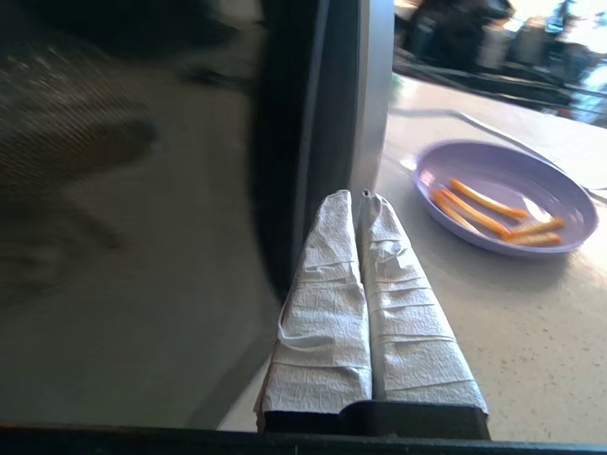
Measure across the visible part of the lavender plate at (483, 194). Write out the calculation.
Actual size ≈ 18.8 cm
Endpoints: (415, 175), (595, 227)
Apparent size = sqrt((595 - 415)^2 + (227 - 175)^2) = 187 px
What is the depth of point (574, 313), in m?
0.367
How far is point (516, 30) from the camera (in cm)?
98.0
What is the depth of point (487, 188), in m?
0.487
